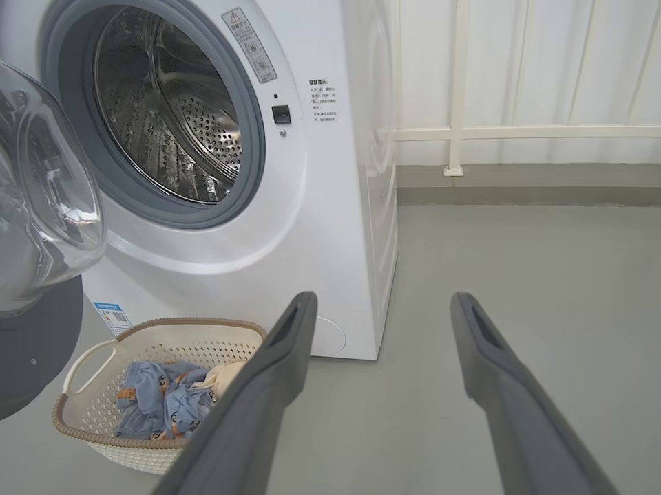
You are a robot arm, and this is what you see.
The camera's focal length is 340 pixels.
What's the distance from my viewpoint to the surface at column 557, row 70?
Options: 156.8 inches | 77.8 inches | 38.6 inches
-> 38.6 inches
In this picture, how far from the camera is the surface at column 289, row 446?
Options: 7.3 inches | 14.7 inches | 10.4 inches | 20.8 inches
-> 20.8 inches
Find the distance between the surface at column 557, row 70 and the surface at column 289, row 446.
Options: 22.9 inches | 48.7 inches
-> 48.7 inches
